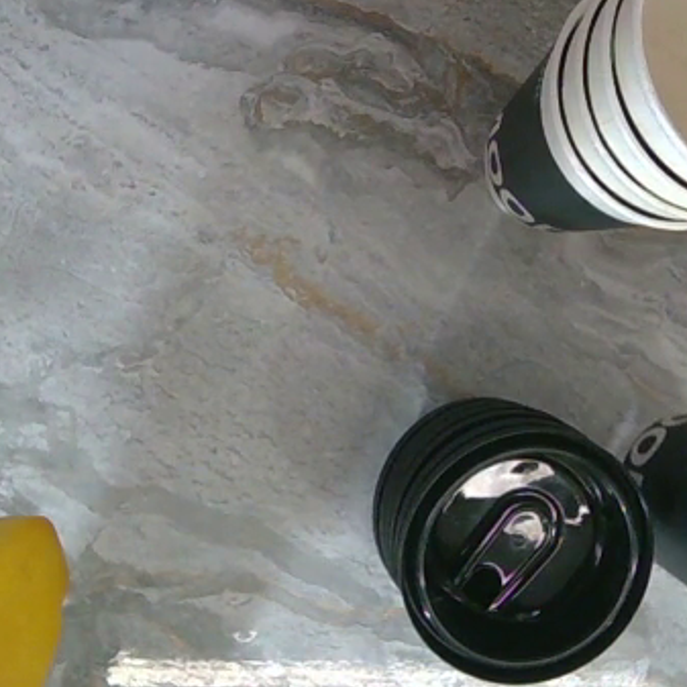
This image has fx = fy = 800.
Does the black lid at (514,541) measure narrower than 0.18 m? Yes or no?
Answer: yes
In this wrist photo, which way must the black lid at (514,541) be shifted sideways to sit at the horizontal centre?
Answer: left
